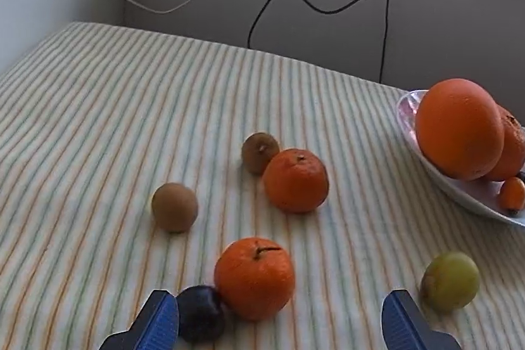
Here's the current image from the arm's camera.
[request] Which is closer: the kiwi located at (175,207), the dark plum located at (201,314)?
[reply] The dark plum.
[request] In this picture, how far from the camera is the mandarin located at (255,279)?
[reply] 16 cm.
[request] How much is the distance from the kiwi located at (175,207) to the mandarin located at (255,279)?
[reply] 6 cm.
[request] how wide is the kiwi located at (175,207), more than 1 cm? (Y/N)
[reply] Y.
